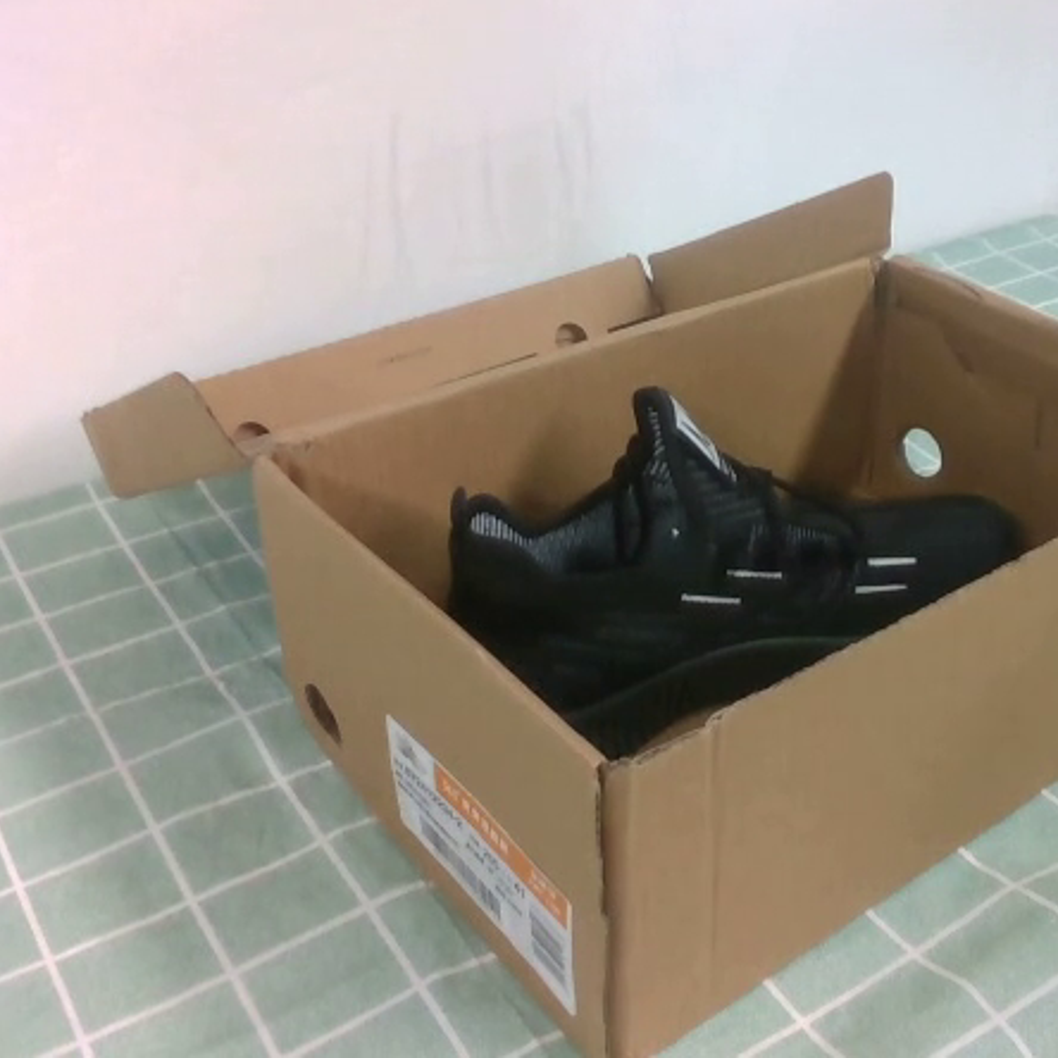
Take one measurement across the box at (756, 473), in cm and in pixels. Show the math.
True size ~ 33.9 cm
Opposite edges: (335, 760), (1007, 303)
Apparent size = sqrt((1007 - 335)**2 + (760 - 303)**2) = 813 px
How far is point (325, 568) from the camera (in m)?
0.480
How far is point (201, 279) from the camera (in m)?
0.734
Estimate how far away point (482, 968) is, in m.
0.471
